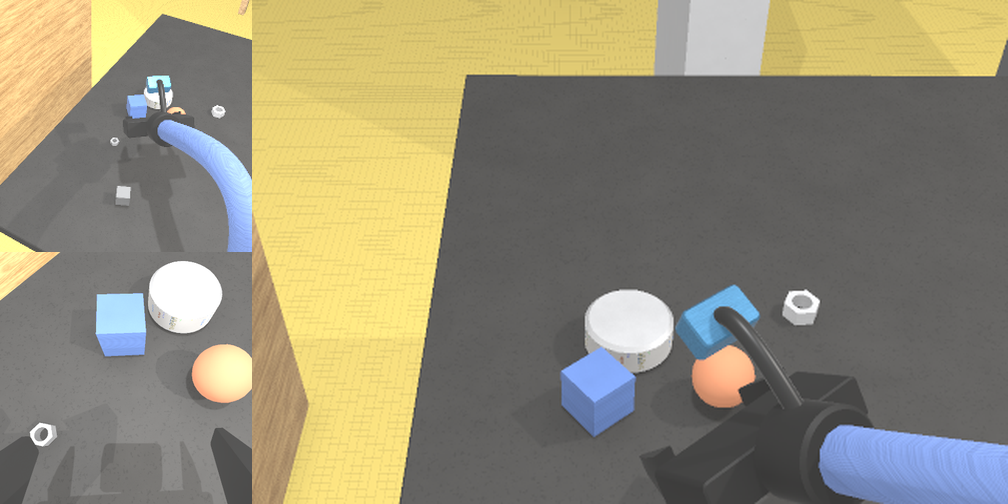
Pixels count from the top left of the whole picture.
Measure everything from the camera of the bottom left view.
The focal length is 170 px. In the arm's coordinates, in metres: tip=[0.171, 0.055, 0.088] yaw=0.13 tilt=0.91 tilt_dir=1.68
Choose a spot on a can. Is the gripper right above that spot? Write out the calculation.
Can: pixel (183, 297)
Going straight down, the gripper lands at: (130, 437)
Gap right in the picture ≈ 0.063 m
Gap up in the picture ≈ 0.145 m
Picture right, in the arm's axes = (cos(yaw), sin(yaw)) = (cos(0.13), sin(0.13)) = (0.992, 0.130)
Picture up, in the arm's axes = (-sin(yaw), cos(yaw)) = (-0.130, 0.992)
Move = gap right * picture right + gap up * picture up = 0.063 * (0.992, 0.130) + 0.145 * (-0.130, 0.992) = (0.044, 0.152) m
New position = tip + move = (0.171, 0.055) + (0.044, 0.152) = (0.215, 0.207) m
Length of the move = sqrt(0.044^2 + 0.152^2) = 0.158 m
Lined up (within 0.02 m)? 0.158 >= 0.02, so no
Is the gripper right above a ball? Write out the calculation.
Ball: pixel (224, 373)
Going straight down, the gripper lands at: (130, 437)
Gap right in the picture ≈ 0.081 m
Gap up in the picture ≈ 0.047 m
Picture right, in the arm's axes = (cos(yaw), sin(yaw)) = (cos(0.13), sin(0.13)) = (0.992, 0.130)
Picture up, in the arm's axes = (-sin(yaw), cos(yaw)) = (-0.130, 0.992)
Move = gap right * picture right + gap up * picture up = 0.081 * (0.992, 0.130) + 0.047 * (-0.130, 0.992) = (0.074, 0.057) m
New position = tip + move = (0.171, 0.055) + (0.074, 0.057) = (0.245, 0.112) m
Length of the move = sqrt(0.074^2 + 0.057^2) = 0.093 m
Lined up (within 0.02 m)? 0.093 >= 0.02, so no
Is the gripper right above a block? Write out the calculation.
Block: pixel (121, 324)
Going straight down, the gripper lands at: (130, 437)
Gap right in the picture ≈ -0.005 m
Gap up in the picture ≈ 0.102 m
Picture right, in the arm's axes = (cos(yaw), sin(yaw)) = (cos(0.13), sin(0.13)) = (0.992, 0.130)
Picture up, in the arm's axes = (-sin(yaw), cos(yaw)) = (-0.130, 0.992)
Move = gap right * picture right + gap up * picture up = -0.005 * (0.992, 0.130) + 0.102 * (-0.130, 0.992) = (-0.018, 0.101) m
New position = tip + move = (0.171, 0.055) + (-0.018, 0.101) = (0.153, 0.156) m
Length of the move = sqrt((-0.018)^2 + 0.101^2) = 0.103 m
Lined up (within 0.02 m)? 0.103 >= 0.02, so no
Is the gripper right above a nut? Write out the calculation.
Nut: pixel (38, 431)
Going straight down, the gripper lands at: (130, 437)
Gap right in the picture ≈ -0.089 m
Gap up in the picture ≈ 0.011 m
Picture right, in the arm's axes = (cos(yaw), sin(yaw)) = (cos(0.13), sin(0.13)) = (0.992, 0.130)
Picture up, in the arm's axes = (-sin(yaw), cos(yaw)) = (-0.130, 0.992)
Move = gap right * picture right + gap up * picture up = -0.089 * (0.992, 0.130) + 0.011 * (-0.130, 0.992) = (-0.090, -0.001) m
New position = tip + move = (0.171, 0.055) + (-0.090, -0.001) = (0.081, 0.054) m
Length of the move = sqrt((-0.090)^2 + (-0.001)^2) = 0.090 m
Lined up (within 0.02 m)? 0.090 >= 0.02, so no
